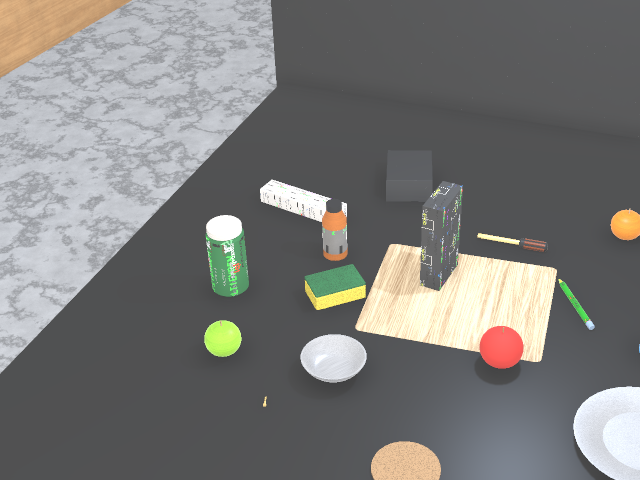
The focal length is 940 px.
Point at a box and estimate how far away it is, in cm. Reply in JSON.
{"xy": [440, 235], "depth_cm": 166.9}
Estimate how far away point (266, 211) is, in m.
1.977
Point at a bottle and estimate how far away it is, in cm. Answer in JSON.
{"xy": [334, 231], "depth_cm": 178.9}
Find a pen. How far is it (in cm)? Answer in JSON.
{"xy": [576, 305], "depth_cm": 168.1}
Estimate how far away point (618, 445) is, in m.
1.423
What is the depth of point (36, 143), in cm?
352.2
